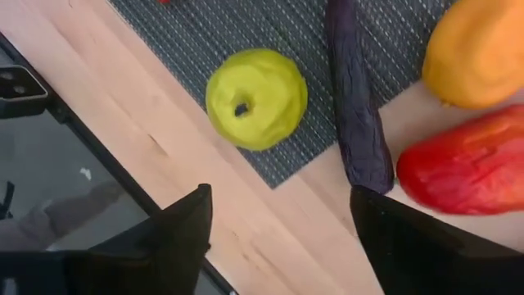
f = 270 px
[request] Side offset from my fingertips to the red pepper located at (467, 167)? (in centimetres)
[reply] 11.7 cm right to line up with the red pepper located at (467, 167).
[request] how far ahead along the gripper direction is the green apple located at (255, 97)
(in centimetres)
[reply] Looks like 7.0 cm.
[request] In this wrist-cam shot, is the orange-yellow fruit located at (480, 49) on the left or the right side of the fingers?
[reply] Right.
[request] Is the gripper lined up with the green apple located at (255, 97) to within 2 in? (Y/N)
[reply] Y
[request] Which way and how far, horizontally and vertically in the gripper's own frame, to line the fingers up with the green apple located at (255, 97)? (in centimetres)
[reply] To line the gripper up with the green apple located at (255, 97) in its own frame, it should move 1.3 cm left and 2.7 cm up.
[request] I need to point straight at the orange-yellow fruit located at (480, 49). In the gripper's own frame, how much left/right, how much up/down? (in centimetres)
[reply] To center the orange-yellow fruit located at (480, 49) on the tool axis, the gripper moves 10.8 cm right and 5.6 cm up.
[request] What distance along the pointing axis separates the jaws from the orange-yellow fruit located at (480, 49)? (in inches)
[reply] Still 2.1 in.
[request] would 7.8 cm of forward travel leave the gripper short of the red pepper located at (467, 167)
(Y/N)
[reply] N
